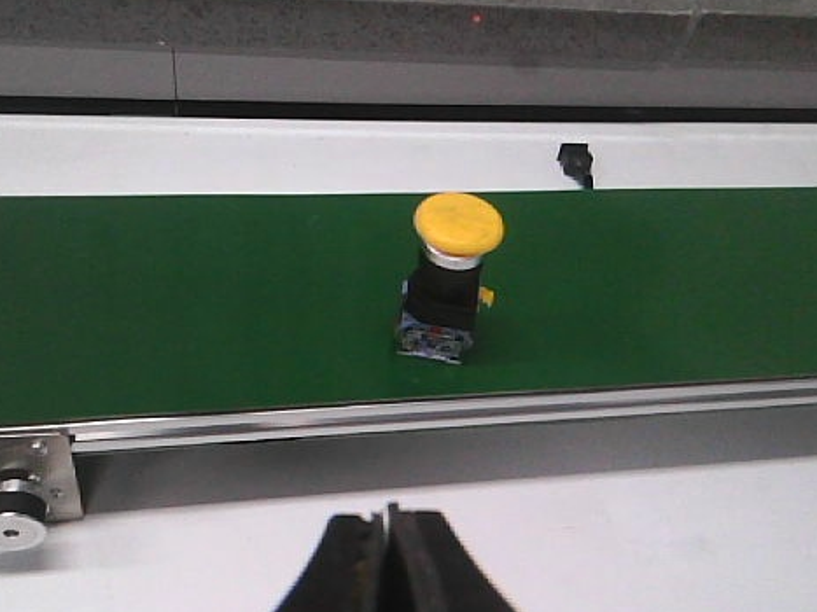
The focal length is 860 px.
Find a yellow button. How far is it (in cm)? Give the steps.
Pixel: (455, 222)
Endpoints: (415, 224), (502, 224)
Size in the image = 502 - 415 = 87 px
Real size ≈ 3.7 cm
Depth = focal length · real size / size in the image = 860 · 3.7 / 87 = 36.6 cm
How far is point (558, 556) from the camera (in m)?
0.420
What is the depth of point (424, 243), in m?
0.366
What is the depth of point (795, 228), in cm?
49.7
